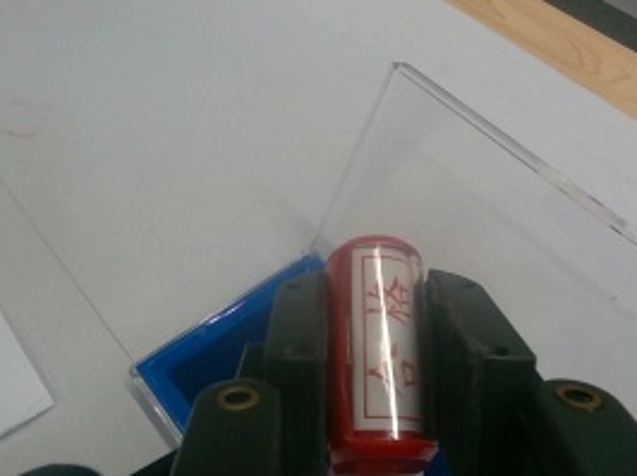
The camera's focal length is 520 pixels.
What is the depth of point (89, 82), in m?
0.29
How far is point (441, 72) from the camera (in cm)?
31.3
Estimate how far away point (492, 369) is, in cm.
7.3
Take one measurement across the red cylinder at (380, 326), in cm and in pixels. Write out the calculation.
Actual size ≈ 4.5 cm
Edge pixels: (379, 237), (382, 474)
Size in pixels = √((382 - 379)² + (474 - 237)²) = 237 px
